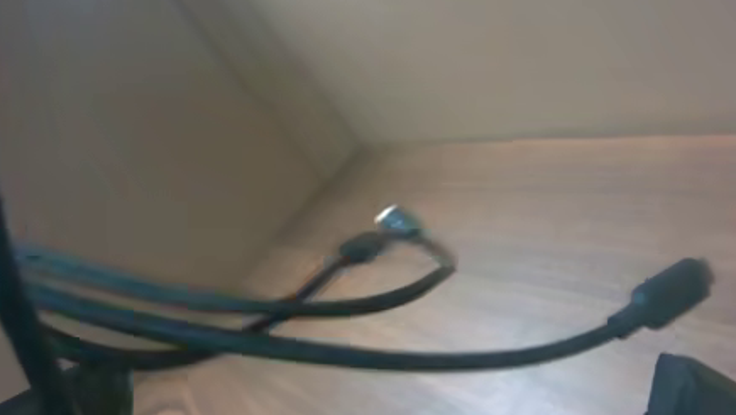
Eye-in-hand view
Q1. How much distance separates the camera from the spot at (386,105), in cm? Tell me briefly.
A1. Looks like 97.5 centimeters.

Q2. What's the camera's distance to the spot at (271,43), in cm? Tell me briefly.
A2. That's 102.2 centimeters.

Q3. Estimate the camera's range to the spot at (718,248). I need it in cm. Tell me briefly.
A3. The camera is 47.3 centimeters from the spot at (718,248).

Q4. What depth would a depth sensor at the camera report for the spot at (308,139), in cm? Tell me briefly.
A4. It's roughly 108.9 centimeters from the lens.

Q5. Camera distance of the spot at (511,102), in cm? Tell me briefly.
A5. Roughly 76.0 centimeters from the viewpoint.

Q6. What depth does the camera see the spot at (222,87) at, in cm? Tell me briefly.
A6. Looks like 100.2 centimeters.

